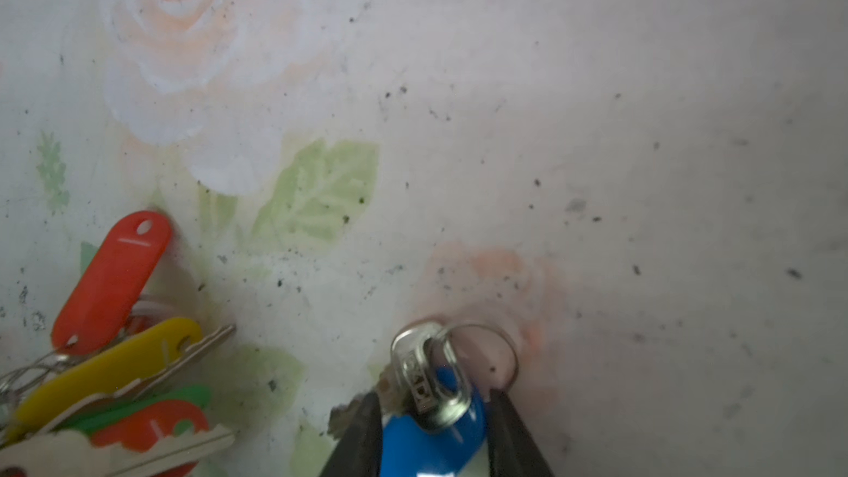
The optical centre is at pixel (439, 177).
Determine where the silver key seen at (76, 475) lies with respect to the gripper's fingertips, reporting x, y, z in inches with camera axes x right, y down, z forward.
-3.6, 0.6, 0.0
